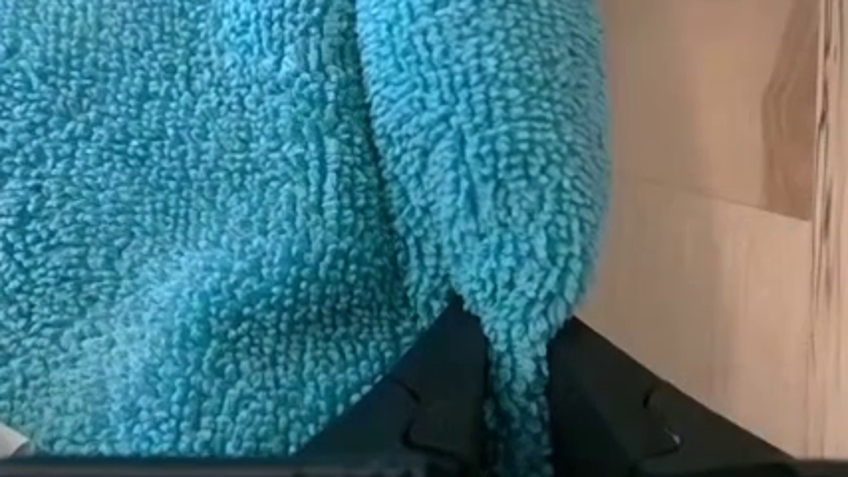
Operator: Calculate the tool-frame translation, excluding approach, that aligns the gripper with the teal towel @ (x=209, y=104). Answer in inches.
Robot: Left: 2.0 in; up: 1.4 in
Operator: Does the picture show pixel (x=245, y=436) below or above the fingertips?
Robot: Below
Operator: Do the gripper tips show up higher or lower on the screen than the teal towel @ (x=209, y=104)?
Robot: Lower
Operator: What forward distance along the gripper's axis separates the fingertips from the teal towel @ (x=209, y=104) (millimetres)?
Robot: 10 mm
